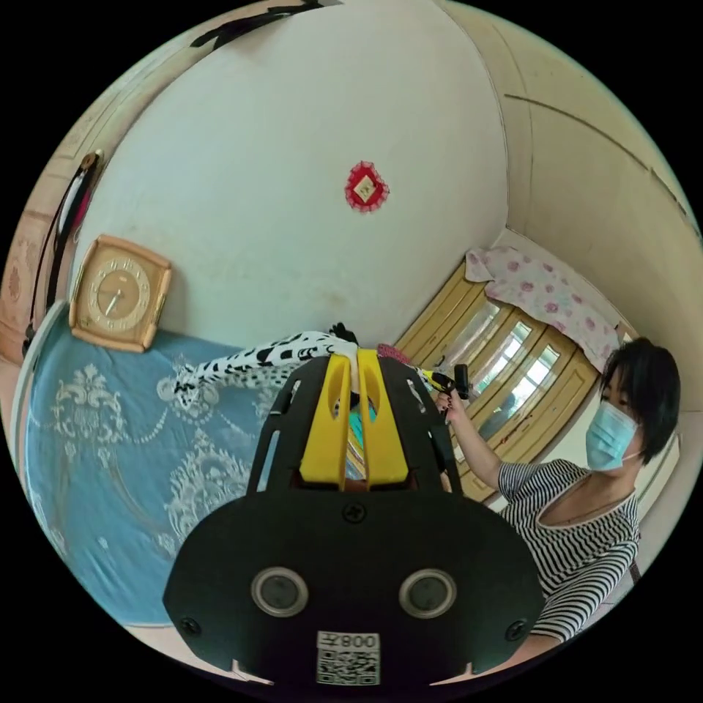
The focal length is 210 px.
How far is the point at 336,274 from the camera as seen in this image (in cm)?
133.9

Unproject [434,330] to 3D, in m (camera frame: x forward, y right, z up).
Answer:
(2.366, 0.959, 0.333)

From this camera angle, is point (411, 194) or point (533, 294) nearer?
point (411, 194)

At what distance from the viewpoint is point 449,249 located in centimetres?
201.1

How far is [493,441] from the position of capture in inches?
74.17

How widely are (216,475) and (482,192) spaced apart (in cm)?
320.7

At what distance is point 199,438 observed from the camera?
60.1cm

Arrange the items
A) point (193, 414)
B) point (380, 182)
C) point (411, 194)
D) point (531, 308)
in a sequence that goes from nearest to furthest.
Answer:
point (193, 414), point (380, 182), point (411, 194), point (531, 308)

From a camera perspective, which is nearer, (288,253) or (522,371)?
(288,253)

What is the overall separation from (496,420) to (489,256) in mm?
2011

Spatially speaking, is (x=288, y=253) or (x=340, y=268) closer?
(x=288, y=253)

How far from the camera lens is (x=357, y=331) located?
1940mm

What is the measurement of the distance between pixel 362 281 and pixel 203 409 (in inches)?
53.15

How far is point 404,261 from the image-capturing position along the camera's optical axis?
1.689m

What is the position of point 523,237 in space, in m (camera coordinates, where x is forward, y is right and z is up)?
(2.498, 2.950, 2.113)

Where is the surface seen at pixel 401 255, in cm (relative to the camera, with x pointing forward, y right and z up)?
(160.8, 39.7, 87.9)

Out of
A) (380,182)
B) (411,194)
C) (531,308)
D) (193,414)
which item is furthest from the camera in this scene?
(531,308)

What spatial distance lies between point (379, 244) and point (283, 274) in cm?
74.6

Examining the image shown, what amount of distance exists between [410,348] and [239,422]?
209.0cm

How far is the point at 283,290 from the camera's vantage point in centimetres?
116.1

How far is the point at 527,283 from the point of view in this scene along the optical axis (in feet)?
5.965

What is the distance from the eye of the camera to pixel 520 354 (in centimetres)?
188.3

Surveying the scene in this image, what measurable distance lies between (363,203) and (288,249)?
550mm
